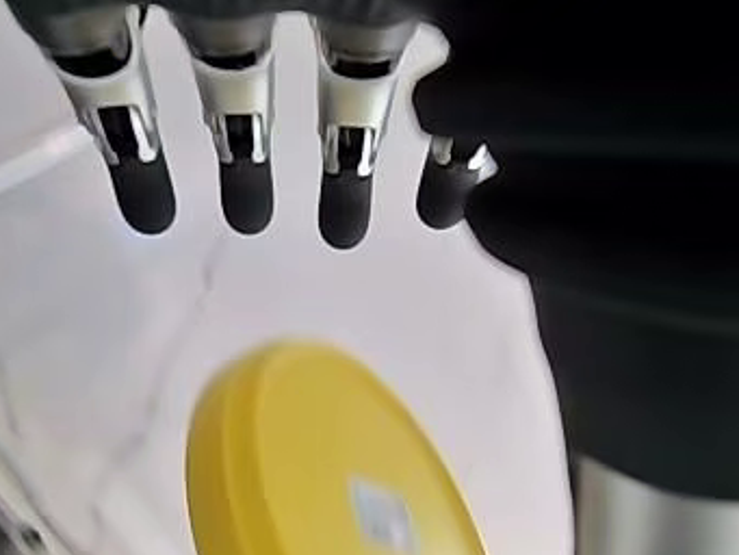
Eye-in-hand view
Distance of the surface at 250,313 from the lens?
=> 73.7 cm
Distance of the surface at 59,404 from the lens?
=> 64.7 cm
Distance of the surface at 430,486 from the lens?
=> 35.3 cm
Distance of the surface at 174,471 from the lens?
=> 71.0 cm
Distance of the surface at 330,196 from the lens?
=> 17.2 cm
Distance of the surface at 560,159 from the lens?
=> 6.1 cm
